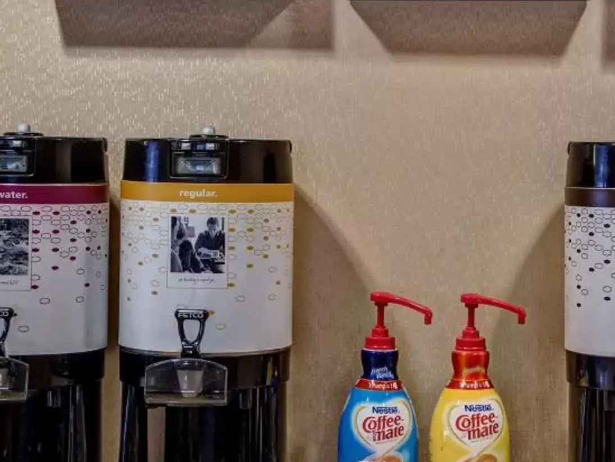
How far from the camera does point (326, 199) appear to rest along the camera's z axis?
5.75ft

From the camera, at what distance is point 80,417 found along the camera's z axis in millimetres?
1655

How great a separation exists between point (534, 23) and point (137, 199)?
1.90ft

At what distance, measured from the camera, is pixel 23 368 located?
154 centimetres

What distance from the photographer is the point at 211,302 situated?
1551mm

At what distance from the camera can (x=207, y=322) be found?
1.55 meters

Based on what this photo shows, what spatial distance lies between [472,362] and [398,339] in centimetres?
15

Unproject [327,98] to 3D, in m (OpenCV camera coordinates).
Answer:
(0.03, -0.18, 1.75)

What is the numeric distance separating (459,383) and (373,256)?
228 millimetres

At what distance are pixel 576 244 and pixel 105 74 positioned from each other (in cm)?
69

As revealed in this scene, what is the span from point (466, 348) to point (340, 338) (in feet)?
0.67

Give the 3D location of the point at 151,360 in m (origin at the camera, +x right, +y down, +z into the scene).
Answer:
(-0.19, 0.16, 1.57)

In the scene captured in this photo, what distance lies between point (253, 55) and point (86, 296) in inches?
15.7

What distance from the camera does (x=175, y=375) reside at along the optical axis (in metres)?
1.51

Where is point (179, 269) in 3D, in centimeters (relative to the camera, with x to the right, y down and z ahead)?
(-15, 5, 155)

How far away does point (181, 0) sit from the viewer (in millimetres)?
1769

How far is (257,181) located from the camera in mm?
1565

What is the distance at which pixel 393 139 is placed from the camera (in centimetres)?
174
